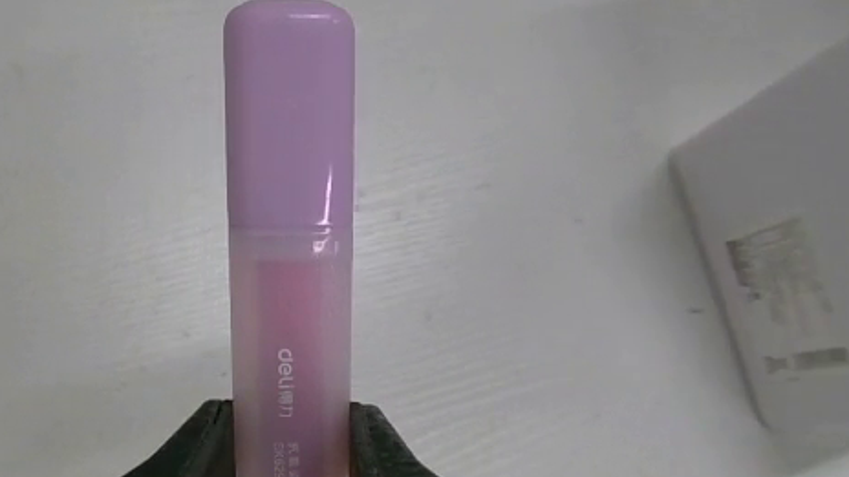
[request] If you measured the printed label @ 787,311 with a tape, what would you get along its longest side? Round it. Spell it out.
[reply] Six centimetres
